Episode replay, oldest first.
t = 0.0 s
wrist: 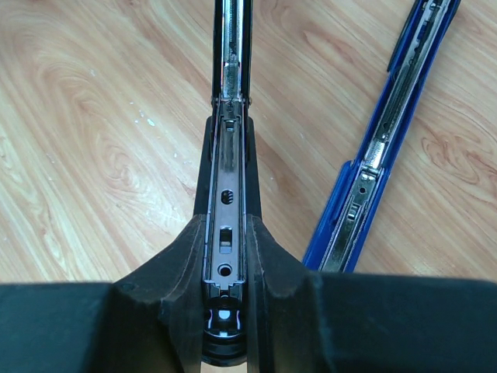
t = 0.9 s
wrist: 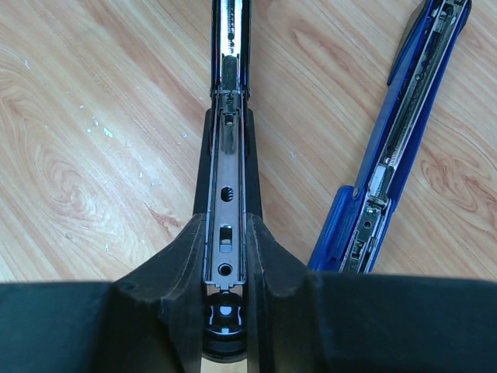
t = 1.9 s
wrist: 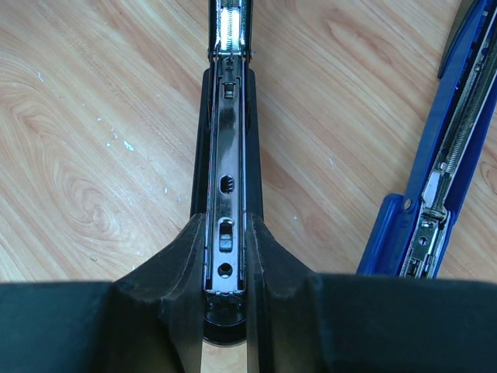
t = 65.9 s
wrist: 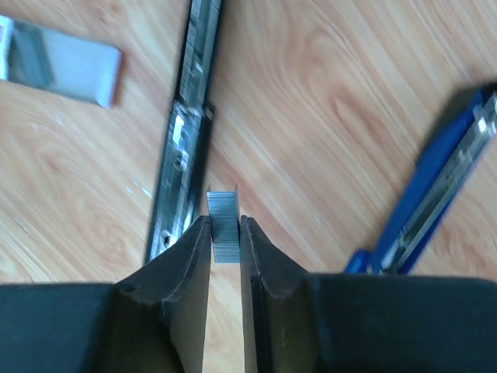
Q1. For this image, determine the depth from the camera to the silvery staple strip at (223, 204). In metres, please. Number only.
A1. 0.143

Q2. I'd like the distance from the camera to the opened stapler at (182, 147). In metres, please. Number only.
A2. 0.208

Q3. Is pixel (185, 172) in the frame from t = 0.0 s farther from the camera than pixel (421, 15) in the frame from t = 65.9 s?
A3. Yes.

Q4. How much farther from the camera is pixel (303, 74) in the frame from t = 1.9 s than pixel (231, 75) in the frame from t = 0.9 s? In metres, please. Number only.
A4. 0.037

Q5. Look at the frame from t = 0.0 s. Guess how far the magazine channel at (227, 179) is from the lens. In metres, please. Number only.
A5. 0.143

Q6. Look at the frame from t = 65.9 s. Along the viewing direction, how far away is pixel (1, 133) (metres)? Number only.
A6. 0.224

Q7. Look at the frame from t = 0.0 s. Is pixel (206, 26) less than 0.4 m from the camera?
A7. Yes.

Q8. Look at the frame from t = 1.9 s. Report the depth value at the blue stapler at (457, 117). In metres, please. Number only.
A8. 0.181

